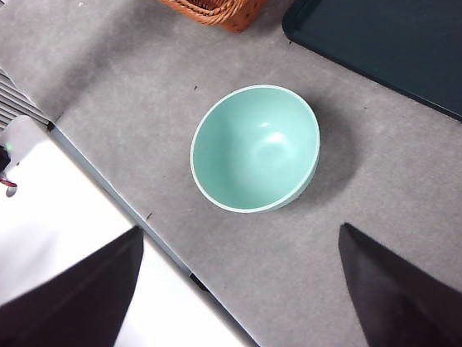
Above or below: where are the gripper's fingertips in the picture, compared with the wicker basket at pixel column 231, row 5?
Below
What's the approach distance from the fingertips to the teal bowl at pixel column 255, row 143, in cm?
Approx. 24.7 centimeters
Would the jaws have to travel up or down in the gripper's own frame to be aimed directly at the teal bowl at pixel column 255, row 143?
Down
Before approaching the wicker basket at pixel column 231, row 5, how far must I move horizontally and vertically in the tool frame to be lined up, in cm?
1.0 centimeters left and 6.9 centimeters up
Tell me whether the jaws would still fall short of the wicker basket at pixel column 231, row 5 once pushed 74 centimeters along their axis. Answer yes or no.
No
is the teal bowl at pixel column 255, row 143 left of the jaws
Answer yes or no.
No
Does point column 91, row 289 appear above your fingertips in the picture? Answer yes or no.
No
